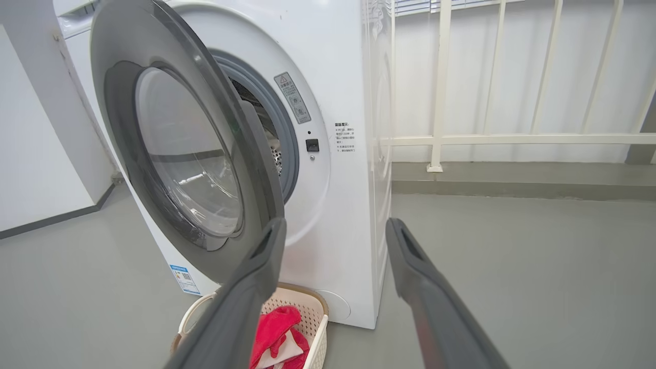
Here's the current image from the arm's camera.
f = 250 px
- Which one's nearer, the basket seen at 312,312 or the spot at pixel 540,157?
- The basket seen at 312,312 is closest.
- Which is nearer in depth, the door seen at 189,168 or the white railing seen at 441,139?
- The door is closest.
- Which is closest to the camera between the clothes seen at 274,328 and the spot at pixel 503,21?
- I'd say the clothes seen at 274,328.
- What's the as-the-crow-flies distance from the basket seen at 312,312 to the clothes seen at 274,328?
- That's roughly 9.5 cm.
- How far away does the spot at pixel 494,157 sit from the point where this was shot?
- It's about 124.5 cm away.
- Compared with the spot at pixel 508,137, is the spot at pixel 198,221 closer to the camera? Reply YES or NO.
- YES
